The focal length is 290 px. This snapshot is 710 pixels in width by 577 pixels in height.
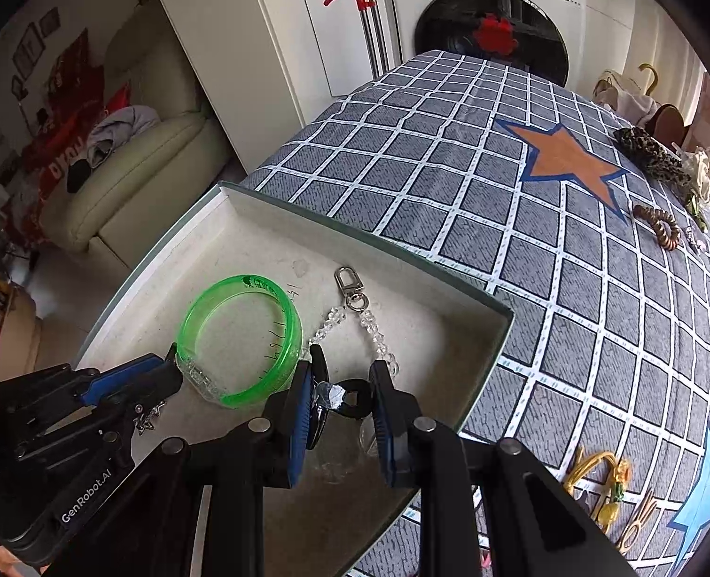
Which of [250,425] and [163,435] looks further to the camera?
[163,435]

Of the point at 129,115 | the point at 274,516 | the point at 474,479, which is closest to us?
the point at 474,479

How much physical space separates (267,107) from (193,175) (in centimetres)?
43.0

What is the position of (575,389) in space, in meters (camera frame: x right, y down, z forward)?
(0.119, 0.052, 0.114)

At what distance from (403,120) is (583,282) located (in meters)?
0.214

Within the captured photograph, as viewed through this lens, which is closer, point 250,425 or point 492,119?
point 250,425

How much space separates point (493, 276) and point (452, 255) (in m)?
0.028

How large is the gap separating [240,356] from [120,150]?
0.890m

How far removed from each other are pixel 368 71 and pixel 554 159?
33.41 inches

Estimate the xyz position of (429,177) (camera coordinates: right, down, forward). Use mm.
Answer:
(57, -84, 203)

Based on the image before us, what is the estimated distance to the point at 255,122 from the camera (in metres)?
0.700

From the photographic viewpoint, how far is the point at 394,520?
0.244 feet

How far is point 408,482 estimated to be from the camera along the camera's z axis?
61mm

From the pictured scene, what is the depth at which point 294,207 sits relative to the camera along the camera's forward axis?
0.526 feet

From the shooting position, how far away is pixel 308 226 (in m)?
0.163

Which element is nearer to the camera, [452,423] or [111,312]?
[452,423]

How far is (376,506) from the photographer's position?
10.2 cm

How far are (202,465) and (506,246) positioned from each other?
18.7cm

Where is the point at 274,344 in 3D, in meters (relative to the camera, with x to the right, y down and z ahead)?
(-0.043, 0.030, 0.149)

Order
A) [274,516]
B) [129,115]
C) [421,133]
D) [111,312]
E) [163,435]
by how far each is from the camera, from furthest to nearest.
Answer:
[129,115]
[421,133]
[111,312]
[163,435]
[274,516]

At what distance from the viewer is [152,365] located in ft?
0.465

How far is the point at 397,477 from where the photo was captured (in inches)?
2.37

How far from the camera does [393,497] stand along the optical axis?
0.338ft
